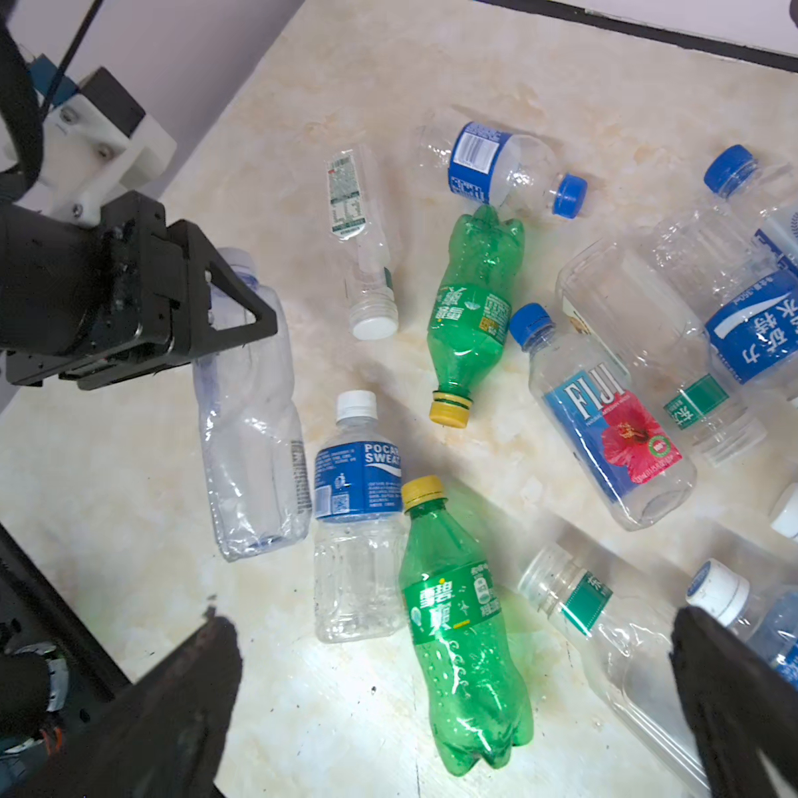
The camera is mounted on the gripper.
Suppose a robot must pull the blue-labelled bottle @ (639, 469), not push it, so it ends up further off-centre in the image. Which side of the blue-labelled bottle @ (639, 469) should the gripper hold, right or left?
1: left
2: right

2

In image coordinates where x increases rightward, what sign, positive or negative, does the horizontal displacement from the green bottle @ (479, 702) to the blue-labelled bottle @ (639, 469) have?
1: positive
2: negative

1

